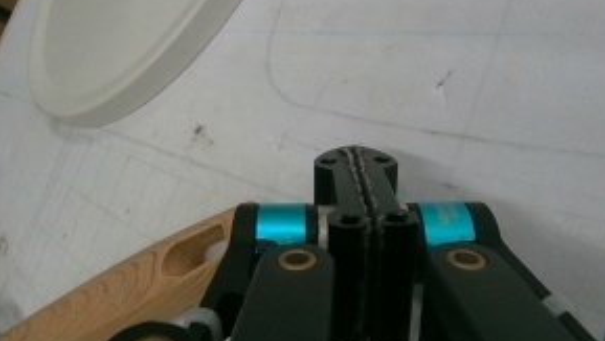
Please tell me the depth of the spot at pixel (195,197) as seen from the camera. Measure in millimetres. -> 150
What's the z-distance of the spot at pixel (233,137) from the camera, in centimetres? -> 14.7
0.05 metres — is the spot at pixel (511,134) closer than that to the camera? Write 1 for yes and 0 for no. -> 0
